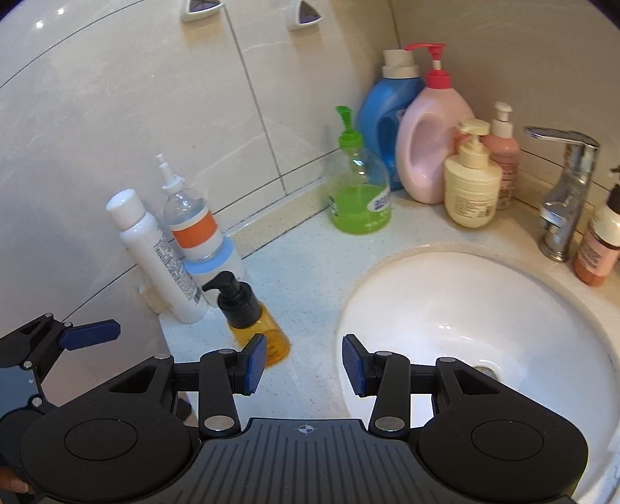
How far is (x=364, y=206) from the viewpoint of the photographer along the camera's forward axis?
1.154 ft

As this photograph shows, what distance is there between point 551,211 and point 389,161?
0.269m

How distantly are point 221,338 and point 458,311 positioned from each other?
1.059ft

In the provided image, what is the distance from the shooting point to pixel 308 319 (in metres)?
0.307

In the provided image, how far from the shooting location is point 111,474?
0.109 ft

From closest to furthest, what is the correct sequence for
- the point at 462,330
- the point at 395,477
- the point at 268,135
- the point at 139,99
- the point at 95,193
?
the point at 395,477, the point at 139,99, the point at 95,193, the point at 268,135, the point at 462,330

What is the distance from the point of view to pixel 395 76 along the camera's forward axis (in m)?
0.333

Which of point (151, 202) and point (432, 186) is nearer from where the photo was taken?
point (151, 202)

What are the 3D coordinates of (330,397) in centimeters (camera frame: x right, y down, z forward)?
(2.1, 11.2, 24.0)

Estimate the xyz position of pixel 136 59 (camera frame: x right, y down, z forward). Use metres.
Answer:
(-0.182, -0.226, 0.207)

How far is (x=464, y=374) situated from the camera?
7.7 cm

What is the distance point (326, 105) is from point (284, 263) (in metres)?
0.235

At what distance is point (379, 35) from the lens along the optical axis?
344 millimetres

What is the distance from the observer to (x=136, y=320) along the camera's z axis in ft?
1.177

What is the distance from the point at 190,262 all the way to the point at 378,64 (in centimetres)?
41.3

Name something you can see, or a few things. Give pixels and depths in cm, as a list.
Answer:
- sink (504, 310): 32.9 cm

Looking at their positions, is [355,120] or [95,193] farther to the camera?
[355,120]

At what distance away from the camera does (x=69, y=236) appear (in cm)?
25.5
